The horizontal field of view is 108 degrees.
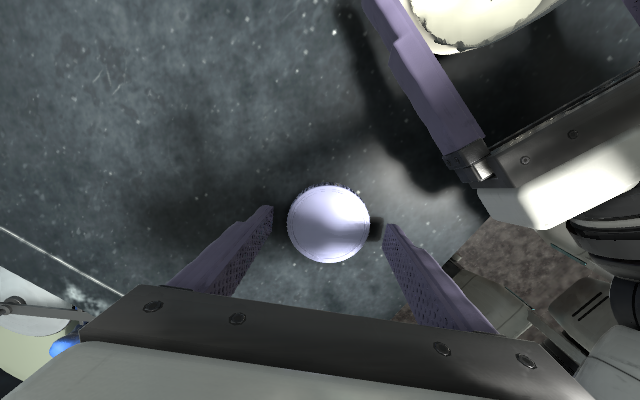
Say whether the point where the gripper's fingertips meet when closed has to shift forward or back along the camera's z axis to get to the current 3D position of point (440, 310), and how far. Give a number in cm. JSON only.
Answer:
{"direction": "back", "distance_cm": 10.3}

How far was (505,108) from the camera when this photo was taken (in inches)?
7.61

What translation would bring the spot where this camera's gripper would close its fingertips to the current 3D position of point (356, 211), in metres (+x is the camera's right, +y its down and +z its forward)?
(0.025, -0.014, -0.002)

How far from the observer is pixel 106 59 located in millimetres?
193

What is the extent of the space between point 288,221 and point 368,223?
0.071 m

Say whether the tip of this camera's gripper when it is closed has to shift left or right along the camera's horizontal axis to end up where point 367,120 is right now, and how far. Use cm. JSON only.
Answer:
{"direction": "right", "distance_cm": 3.3}

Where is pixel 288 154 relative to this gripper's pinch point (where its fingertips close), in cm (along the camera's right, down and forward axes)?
(-3.6, -6.5, 0.2)

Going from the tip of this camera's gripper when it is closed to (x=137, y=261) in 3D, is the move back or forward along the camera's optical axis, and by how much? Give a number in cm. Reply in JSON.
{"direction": "forward", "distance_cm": 3.5}

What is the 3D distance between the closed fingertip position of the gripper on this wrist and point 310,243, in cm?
2.4

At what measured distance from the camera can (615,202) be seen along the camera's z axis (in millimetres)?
118

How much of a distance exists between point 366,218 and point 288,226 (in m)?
0.070

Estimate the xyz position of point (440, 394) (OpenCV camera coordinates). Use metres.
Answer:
(0.028, 0.045, 0.053)

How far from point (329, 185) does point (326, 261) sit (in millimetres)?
72

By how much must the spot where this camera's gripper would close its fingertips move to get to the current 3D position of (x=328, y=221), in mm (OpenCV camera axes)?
(0, -5, 1)

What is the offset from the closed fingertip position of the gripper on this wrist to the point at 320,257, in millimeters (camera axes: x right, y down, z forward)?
(-7, 29, 11)

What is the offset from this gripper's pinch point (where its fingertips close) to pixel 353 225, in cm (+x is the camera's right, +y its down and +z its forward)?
(2.3, -0.1, 0.2)

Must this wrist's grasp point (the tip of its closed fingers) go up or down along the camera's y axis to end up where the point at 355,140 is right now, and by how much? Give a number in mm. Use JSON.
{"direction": "up", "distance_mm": 76}

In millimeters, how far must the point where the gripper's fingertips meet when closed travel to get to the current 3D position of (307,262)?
52

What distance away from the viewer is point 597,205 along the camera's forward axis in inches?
4.91

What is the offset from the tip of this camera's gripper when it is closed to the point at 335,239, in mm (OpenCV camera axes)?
(7, 12, 6)
